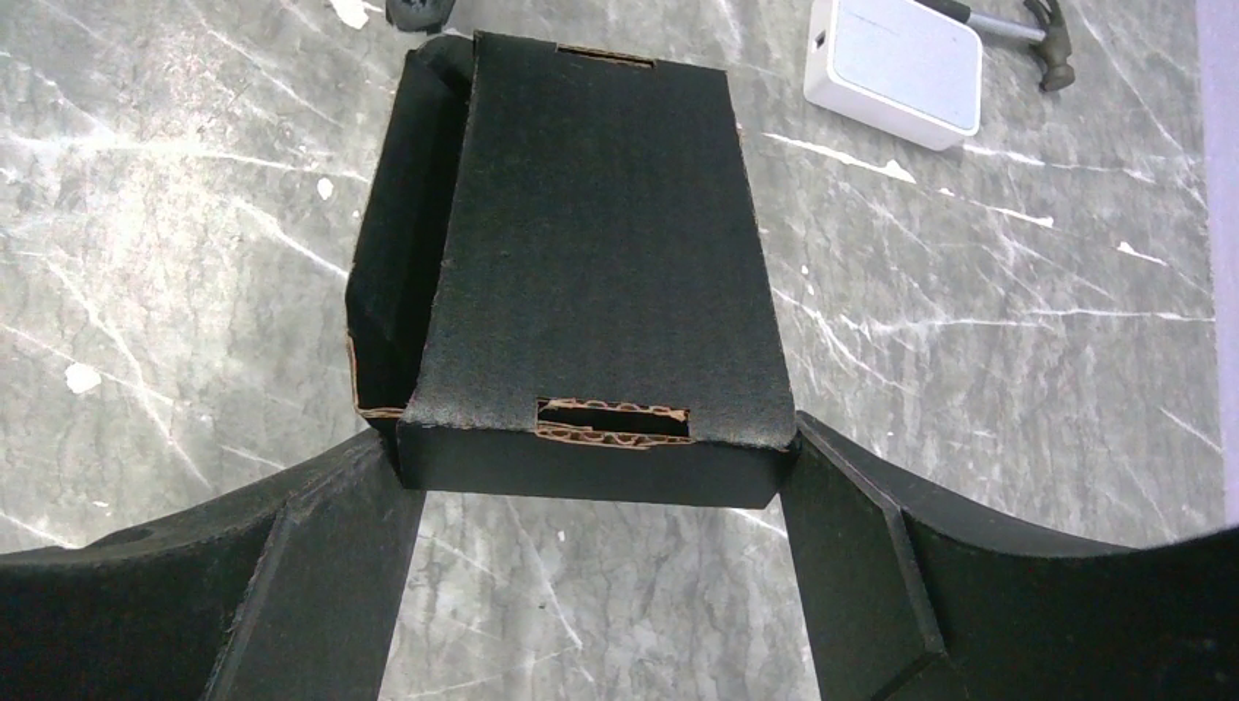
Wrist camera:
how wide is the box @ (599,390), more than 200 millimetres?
Nope

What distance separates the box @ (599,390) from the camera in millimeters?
About 123 millimetres from the camera.

